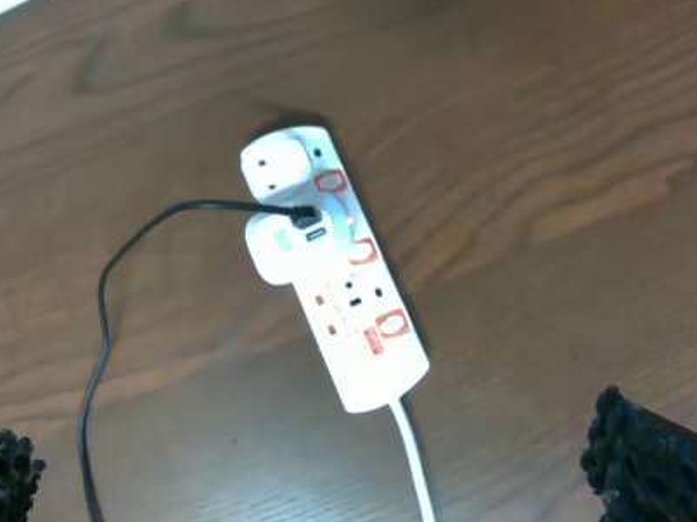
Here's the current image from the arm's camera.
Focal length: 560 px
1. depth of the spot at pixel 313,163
40.2 centimetres
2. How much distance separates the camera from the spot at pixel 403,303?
41.8 centimetres
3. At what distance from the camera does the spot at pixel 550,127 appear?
42.7 centimetres
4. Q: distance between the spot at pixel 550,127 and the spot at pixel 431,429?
23.6 centimetres
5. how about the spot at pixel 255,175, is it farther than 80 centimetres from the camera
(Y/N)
N
